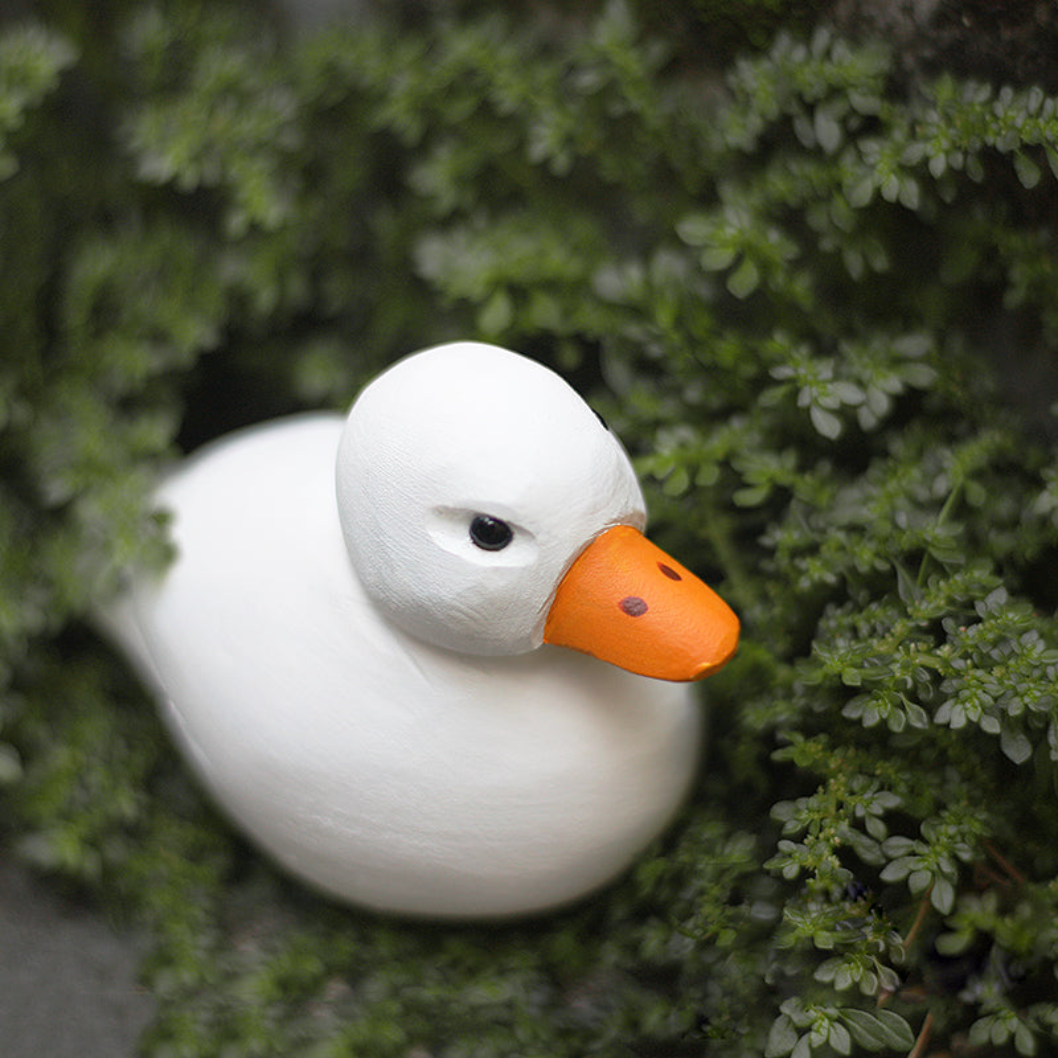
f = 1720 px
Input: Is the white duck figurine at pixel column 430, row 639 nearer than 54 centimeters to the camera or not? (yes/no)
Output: Yes
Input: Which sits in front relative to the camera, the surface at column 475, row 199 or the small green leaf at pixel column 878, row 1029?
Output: small green leaf at pixel column 878, row 1029
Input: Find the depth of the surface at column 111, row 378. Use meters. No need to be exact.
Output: 0.32
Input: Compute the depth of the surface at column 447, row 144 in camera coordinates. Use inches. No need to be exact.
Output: 13
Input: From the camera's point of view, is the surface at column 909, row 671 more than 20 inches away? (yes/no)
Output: No
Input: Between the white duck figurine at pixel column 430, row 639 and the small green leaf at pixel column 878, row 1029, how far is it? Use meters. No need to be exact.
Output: 0.09
